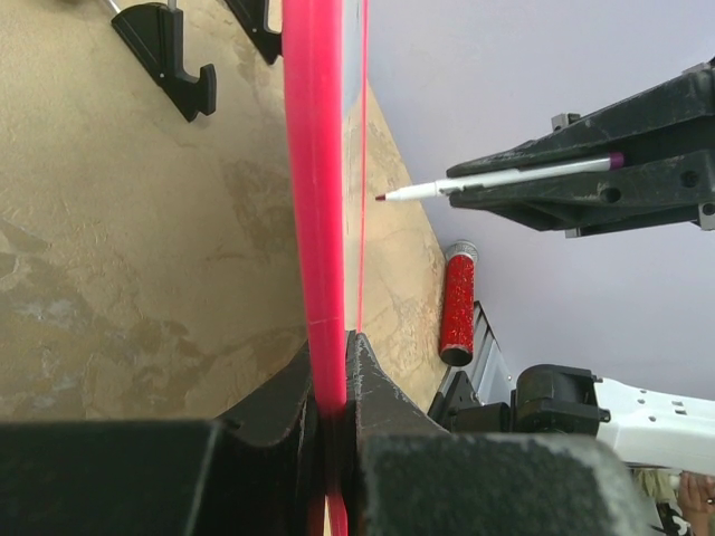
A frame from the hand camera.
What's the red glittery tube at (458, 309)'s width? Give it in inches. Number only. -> 1.6
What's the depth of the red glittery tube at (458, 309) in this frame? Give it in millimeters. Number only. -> 573
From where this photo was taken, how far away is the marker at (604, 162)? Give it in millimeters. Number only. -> 215
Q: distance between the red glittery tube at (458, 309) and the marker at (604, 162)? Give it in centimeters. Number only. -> 37.4
